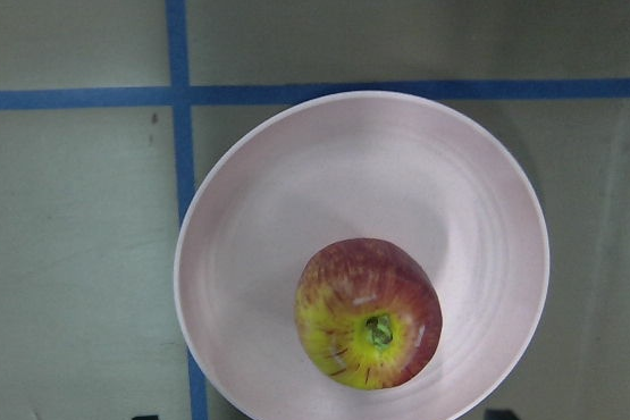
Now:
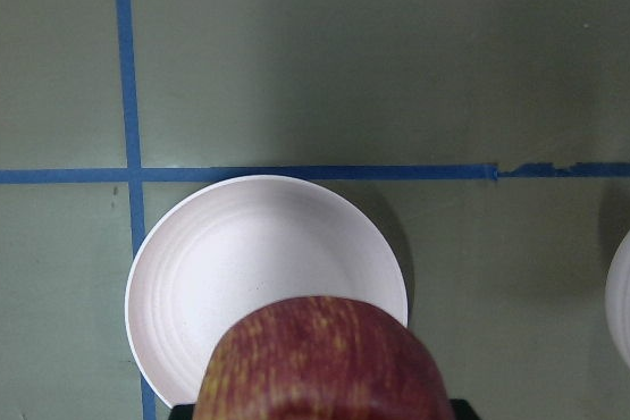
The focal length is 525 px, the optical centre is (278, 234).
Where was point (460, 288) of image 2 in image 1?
[600, 243]
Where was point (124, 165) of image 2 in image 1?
[166, 82]
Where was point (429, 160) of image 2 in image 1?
[576, 74]
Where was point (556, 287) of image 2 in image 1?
out of view
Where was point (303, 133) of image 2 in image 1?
[412, 36]
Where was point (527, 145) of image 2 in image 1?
out of view
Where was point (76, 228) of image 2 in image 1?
[101, 171]
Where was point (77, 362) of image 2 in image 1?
[105, 346]
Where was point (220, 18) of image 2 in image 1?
out of view
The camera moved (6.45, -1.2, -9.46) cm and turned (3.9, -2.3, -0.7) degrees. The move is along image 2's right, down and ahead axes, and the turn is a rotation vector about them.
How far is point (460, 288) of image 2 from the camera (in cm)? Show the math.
Same point in image 1: (600, 243)
Lens distortion: small
Without the rotation = (600, 243) rotated by (-3.9, 2.3, 0.7) degrees = (631, 284)
Disparity in x = 631 - 460 = 171 px
Pixels from centre = 631 - 278 = 353 px
Depth = (focal length · move right - pixels from centre · move ahead) / disparity = (525 · 6.45 - 353 · (-9.46)) / 171 = (3386.25 - (-3339.38)) / 171 = 6725.63 / 171 = 39.3 cm
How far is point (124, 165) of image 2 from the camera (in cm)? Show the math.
Same point in image 1: (166, 82)
Lens distortion: small
Without the rotation = (166, 82) rotated by (-3.9, 2.3, 0.7) degrees = (191, 120)
Disparity in x = 191 - 124 = 67 px
Pixels from centre = 191 - 278 = -87 px
Depth = (focal length · move right - pixels from centre · move ahead) / disparity = (525 · 6.45 - (-87) · (-9.46)) / 67 = (3386.25 - 823.02) / 67 = 2563.23 / 67 = 38.3 cm
